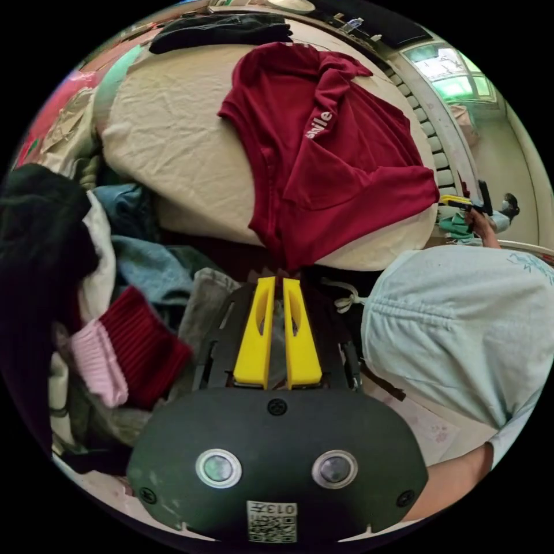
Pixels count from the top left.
Let me check the distance from the spot at <162, 297> to the spot at <224, 409>. Use cm. Use a full sentence.
The direct distance between the spot at <162, 297> and the spot at <224, 409> works out to 13.7 cm.
The spot at <318, 175>: more than 40 cm from the lens or not? (yes/no)
No
From this vantage point, how far off is the spot at <224, 409> (cm)? Use a full sentence.
The picture puts the spot at <224, 409> at a depth of 4.4 cm.
Is the spot at <266, 423> farther from the camera than the spot at <175, 268>? (yes/no)
No
Which one is farther, camera-wise: the spot at <161, 342> or the spot at <357, 260>? Use a full sentence.
Checking the spot at <161, 342> against the spot at <357, 260>, the farther from the camera turns out to be the spot at <357, 260>.
What distance is the spot at <162, 297> from the camera at (cm)? Use a full sentence.
The estimated depth of the spot at <162, 297> from the camera is 13.6 cm.
